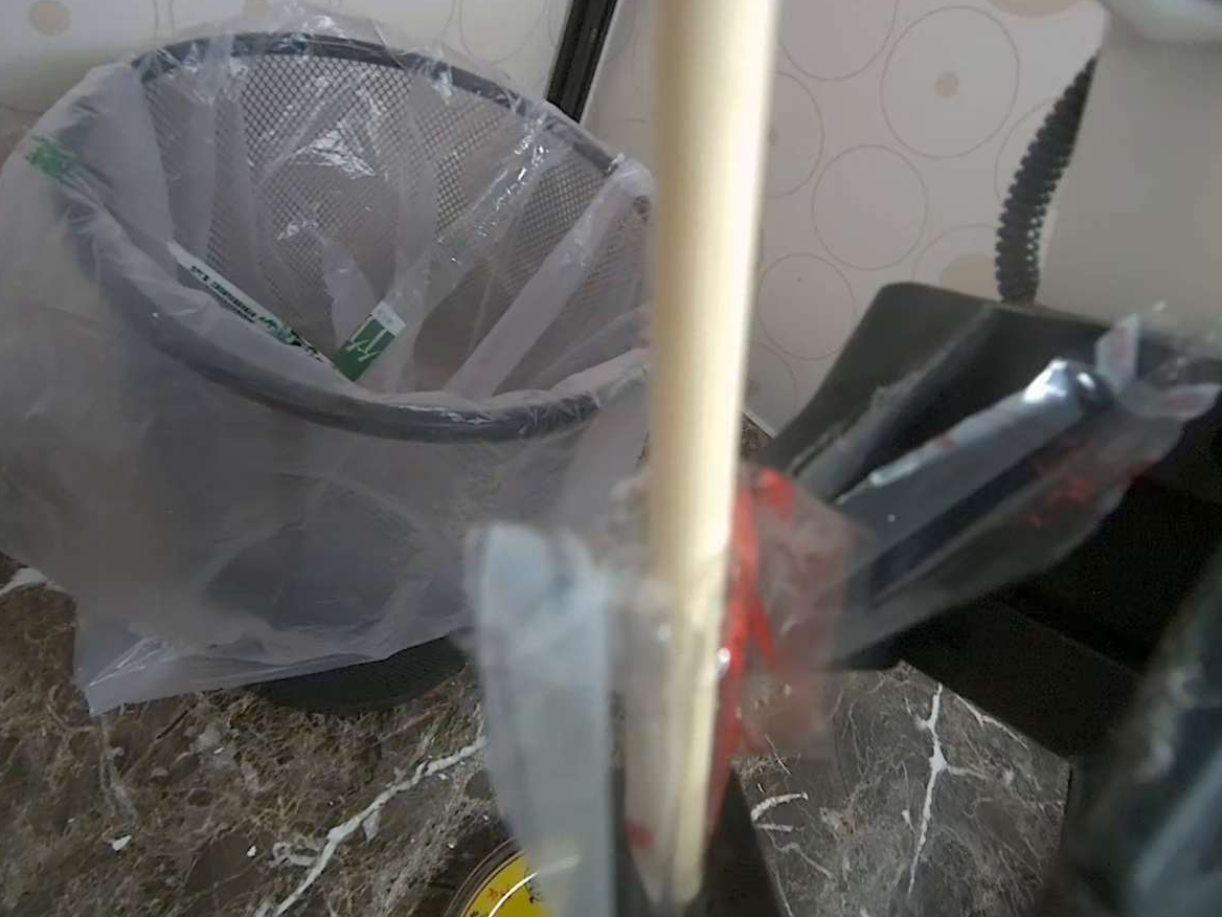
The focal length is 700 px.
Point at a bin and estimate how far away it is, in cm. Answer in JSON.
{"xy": [216, 517], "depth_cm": 23.0}
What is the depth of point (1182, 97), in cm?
10.2
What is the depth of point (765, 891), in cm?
7.2
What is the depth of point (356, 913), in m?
0.350
